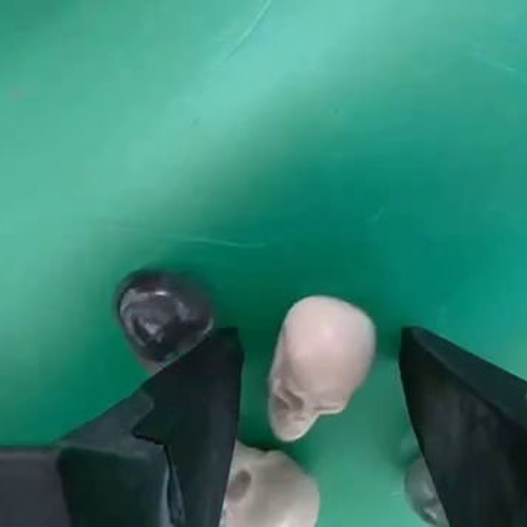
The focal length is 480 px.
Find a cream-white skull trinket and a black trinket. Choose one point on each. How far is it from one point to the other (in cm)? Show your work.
Cream-white skull trinket: pixel (322, 363), depth ≈ 9.5 cm
Black trinket: pixel (160, 311), depth ≈ 9.8 cm
Gap across the image ≈ 3.5 cm
Depth gap = 9.8 − 9.5 = 0.3 cm
Straight-line distance = √(gap across the image² + depth gap²) = √(3.5² + 0.3²) = 3.5 cm
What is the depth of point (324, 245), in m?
0.103
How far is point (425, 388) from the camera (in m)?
0.091
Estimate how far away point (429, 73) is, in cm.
9.4
